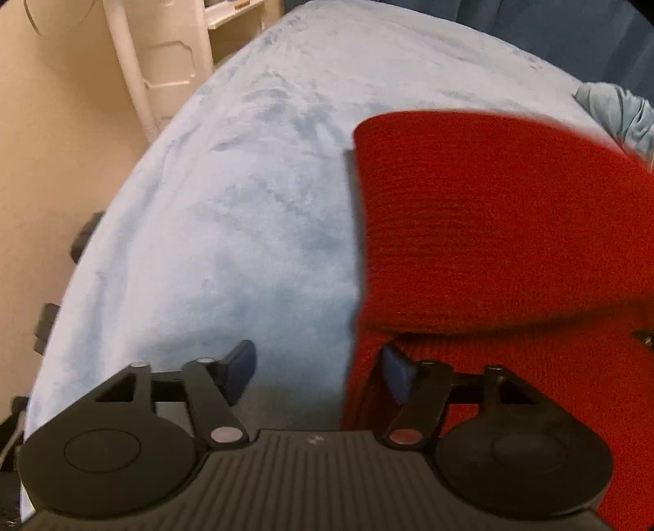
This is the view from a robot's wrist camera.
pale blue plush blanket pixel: (x=245, y=204)
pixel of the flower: Not visible.
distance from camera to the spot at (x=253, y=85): 30 centimeters.
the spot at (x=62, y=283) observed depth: 52 centimeters.
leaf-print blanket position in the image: Not in the image.
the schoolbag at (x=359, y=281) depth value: Not in this picture.
